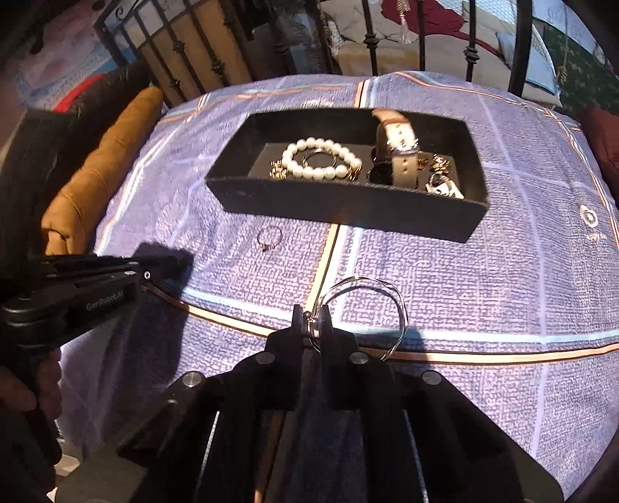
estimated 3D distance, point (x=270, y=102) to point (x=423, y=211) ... 26.3 centimetres
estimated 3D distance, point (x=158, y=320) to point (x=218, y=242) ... 8.2 centimetres
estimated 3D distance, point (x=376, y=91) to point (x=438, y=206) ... 20.4 centimetres
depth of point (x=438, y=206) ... 12.2 centimetres
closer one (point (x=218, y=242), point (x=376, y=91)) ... point (x=218, y=242)
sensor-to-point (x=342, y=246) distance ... 16.2 centimetres
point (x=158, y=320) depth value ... 15.6 centimetres
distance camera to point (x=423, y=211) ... 13.0 centimetres
